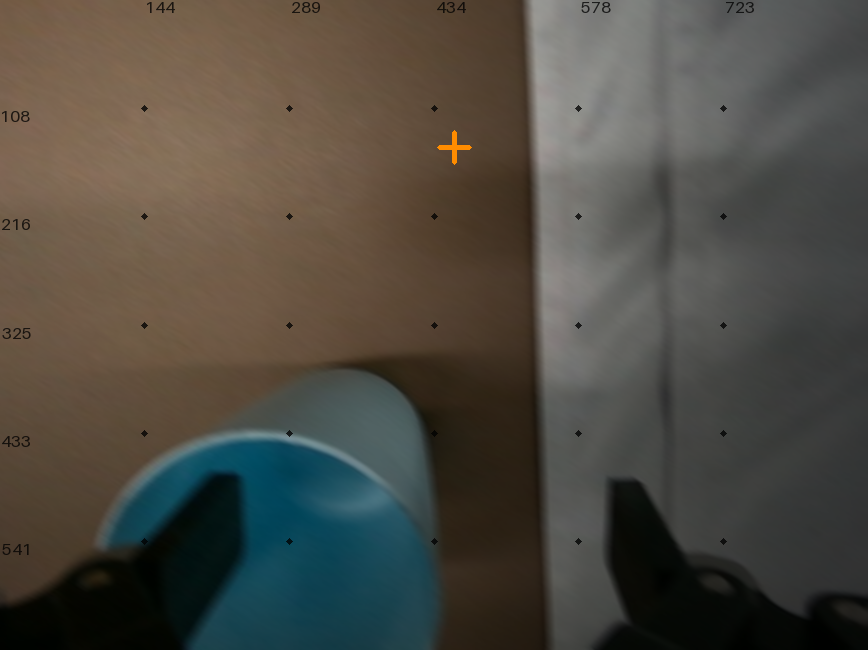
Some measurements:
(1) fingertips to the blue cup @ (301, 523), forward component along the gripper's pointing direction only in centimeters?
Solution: 4.5
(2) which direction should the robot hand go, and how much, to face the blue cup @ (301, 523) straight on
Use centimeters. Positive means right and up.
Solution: (-4.6, -2.8)
